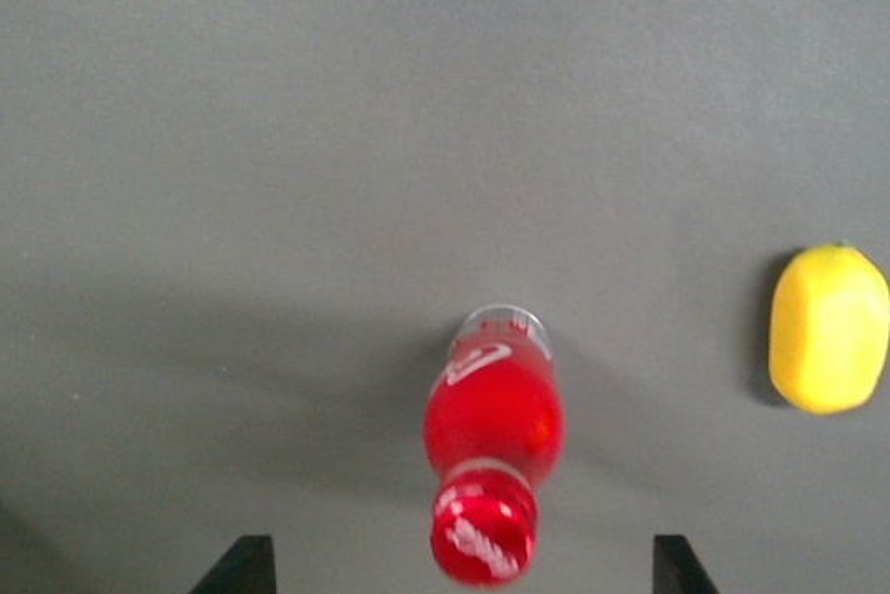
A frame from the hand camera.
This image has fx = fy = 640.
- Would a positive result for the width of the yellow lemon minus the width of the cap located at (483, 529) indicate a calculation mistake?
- no
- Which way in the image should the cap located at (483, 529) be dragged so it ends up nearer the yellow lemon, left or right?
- right
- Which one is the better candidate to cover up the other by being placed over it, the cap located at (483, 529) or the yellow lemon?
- the yellow lemon
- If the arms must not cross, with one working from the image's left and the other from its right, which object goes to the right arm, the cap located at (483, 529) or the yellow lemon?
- the yellow lemon
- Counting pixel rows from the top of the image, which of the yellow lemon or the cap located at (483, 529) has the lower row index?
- the yellow lemon
